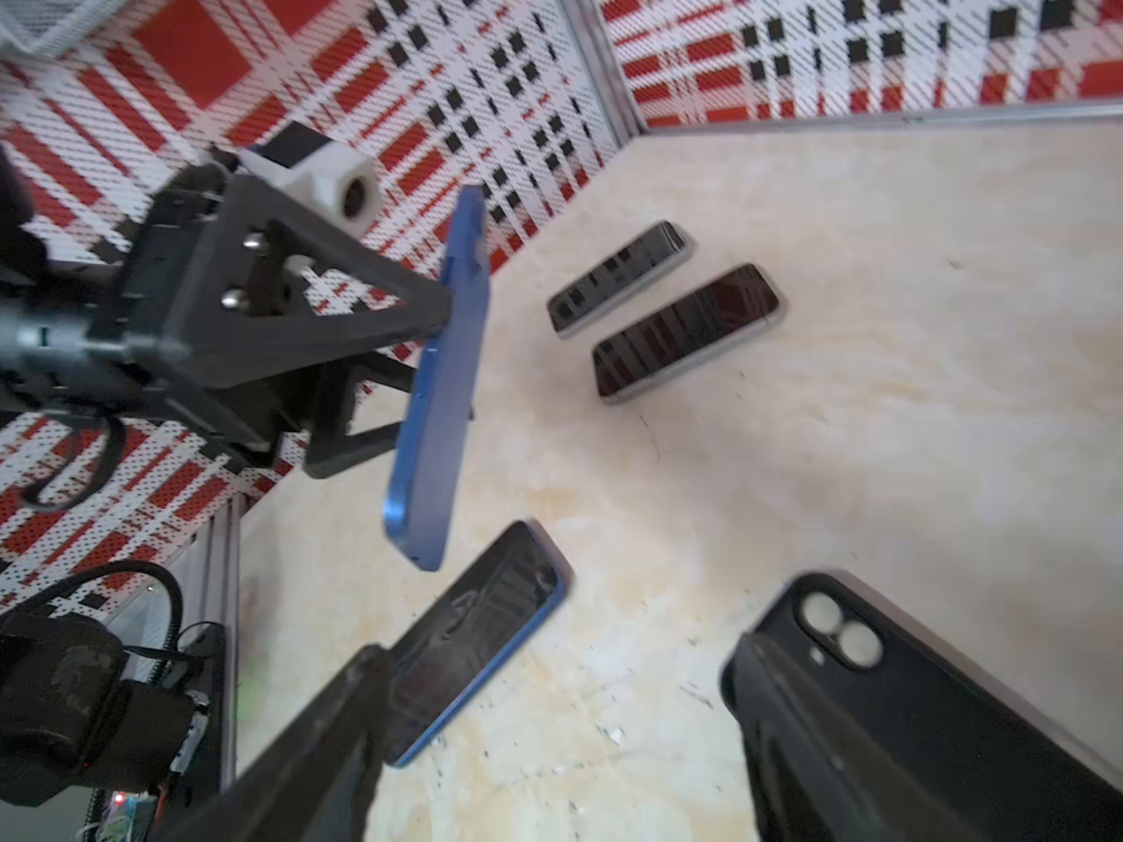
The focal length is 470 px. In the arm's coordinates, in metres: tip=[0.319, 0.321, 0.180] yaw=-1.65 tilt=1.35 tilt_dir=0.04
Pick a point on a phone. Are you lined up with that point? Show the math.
Phone: pixel (711, 320)
Where the gripper would land if it went straight down: (749, 830)
Offset right in the image ~ 0.063 m, after correcting for the viewing angle (in raw pixels, the point is left of the landing spot)
Offset up in the image ~ 0.273 m
Image right, in the arm's axes = (cos(yaw), sin(yaw)) = (cos(-1.65), sin(-1.65)) = (-0.079, -0.997)
Image up, in the arm's axes = (-sin(yaw), cos(yaw)) = (0.997, -0.079)
Move = offset right * image right + offset up * image up = 0.063 * (-0.079, -0.997) + 0.273 * (0.997, -0.079) = (0.267, -0.084) m
Target = tip + move = (0.319, 0.321) + (0.267, -0.084) = (0.586, 0.237) m
Distance to move = sqrt(0.267**2 + (-0.084)**2) = 0.280 m
Lined up (within 0.02 m)? 0.280 >= 0.02, so no
